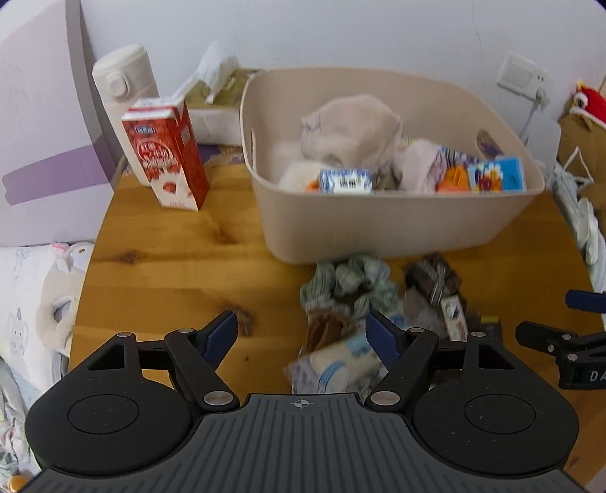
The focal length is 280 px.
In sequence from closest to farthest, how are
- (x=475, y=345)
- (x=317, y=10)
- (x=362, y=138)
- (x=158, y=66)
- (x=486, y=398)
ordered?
(x=486, y=398)
(x=475, y=345)
(x=362, y=138)
(x=317, y=10)
(x=158, y=66)

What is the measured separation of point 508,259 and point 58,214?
2.916 feet

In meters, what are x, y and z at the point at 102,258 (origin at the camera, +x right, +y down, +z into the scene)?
(-0.242, 0.014, 0.282)

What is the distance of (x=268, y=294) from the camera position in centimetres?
26.6

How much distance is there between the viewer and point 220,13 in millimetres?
324

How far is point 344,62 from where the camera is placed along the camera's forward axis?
41.8 cm

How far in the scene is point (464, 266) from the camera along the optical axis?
286 millimetres

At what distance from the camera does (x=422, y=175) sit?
25.9 centimetres

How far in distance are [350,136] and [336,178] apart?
0.07m

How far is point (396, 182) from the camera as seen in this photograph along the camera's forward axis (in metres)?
0.29

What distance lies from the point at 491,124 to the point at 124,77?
0.43 metres

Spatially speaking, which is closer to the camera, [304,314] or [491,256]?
[304,314]

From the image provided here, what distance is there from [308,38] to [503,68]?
0.41 m

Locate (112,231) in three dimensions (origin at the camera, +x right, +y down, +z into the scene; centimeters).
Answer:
(-23.9, -2.0, 30.2)

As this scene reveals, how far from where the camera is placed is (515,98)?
43.5 cm

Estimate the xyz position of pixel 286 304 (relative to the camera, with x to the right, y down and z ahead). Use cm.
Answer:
(-1.3, 5.4, 26.2)

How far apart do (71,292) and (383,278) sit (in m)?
0.64

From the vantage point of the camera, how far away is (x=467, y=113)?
1.008 ft

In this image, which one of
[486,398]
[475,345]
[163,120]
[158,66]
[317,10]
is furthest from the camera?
[158,66]

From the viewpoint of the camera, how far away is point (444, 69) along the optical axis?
16.17 inches

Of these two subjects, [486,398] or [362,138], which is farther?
[362,138]

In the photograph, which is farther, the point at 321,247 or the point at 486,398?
the point at 321,247

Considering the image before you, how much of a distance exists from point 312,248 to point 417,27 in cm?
44.3
